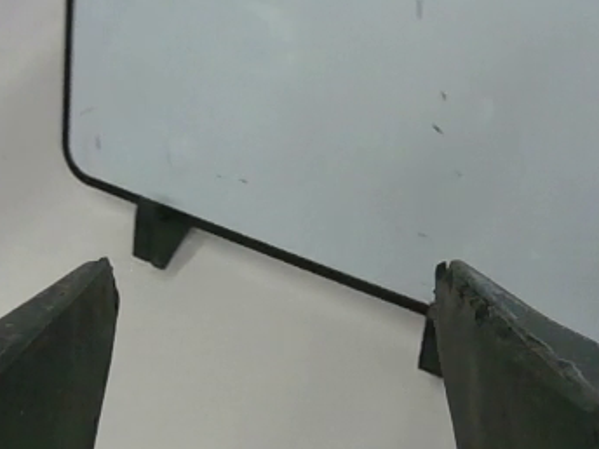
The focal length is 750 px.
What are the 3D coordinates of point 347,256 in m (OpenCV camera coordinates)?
(0.021, 0.014, 0.340)

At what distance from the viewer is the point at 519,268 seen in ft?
0.991

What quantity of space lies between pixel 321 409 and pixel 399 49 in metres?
0.160

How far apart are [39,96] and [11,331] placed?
1.382 feet

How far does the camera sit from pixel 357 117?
317 millimetres

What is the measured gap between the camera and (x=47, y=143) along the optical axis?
1.516 feet

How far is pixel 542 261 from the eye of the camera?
0.974ft

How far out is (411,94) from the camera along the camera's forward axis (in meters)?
0.303

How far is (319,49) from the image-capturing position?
318 millimetres

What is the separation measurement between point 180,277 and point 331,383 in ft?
0.326

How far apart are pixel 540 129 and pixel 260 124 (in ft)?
0.409

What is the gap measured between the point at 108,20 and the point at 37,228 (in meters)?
0.130

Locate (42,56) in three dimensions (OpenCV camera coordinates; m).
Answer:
(-0.179, -0.117, 0.514)

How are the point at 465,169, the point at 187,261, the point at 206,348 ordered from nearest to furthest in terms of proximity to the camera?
the point at 465,169 < the point at 206,348 < the point at 187,261

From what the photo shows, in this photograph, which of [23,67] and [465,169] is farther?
[23,67]

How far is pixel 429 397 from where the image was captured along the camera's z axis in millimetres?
335

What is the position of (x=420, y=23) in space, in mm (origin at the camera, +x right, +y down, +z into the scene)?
(47, -79, 293)

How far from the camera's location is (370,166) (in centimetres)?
32.2

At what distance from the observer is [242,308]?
0.374 m

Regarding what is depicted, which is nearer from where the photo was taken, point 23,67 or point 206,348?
point 206,348

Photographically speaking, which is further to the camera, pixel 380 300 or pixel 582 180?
pixel 380 300

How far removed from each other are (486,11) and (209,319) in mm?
195

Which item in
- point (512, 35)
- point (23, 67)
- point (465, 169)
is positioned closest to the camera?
point (512, 35)
